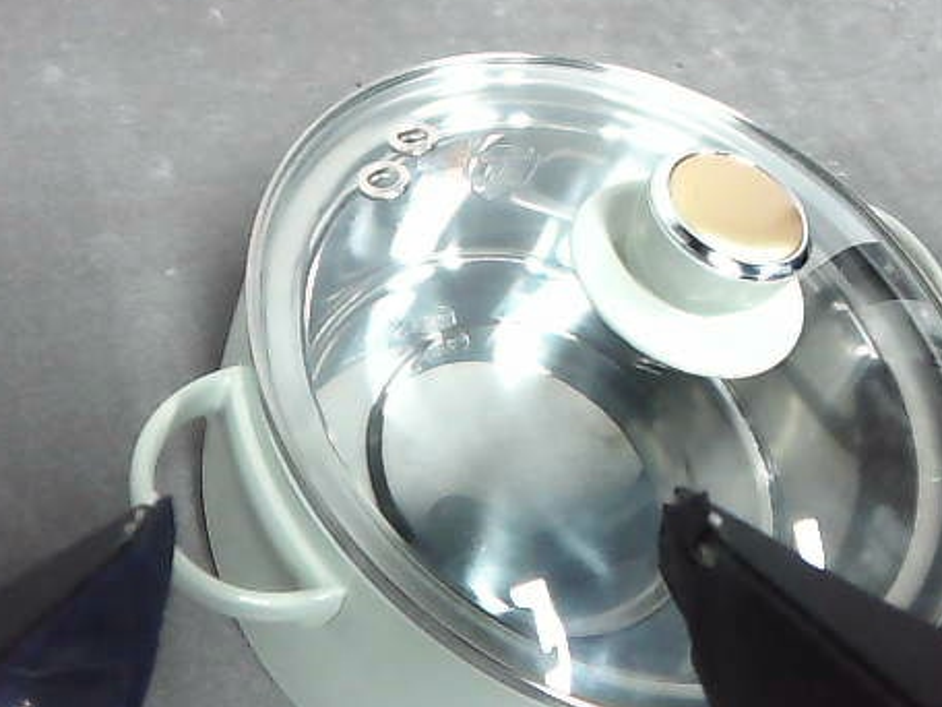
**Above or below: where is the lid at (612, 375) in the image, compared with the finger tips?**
Above

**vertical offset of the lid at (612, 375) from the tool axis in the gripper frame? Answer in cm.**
Down by 8.4 cm

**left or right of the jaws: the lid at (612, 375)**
Right

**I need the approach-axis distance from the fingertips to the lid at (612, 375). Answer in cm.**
25.1 cm

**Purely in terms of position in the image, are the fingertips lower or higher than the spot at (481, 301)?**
Lower

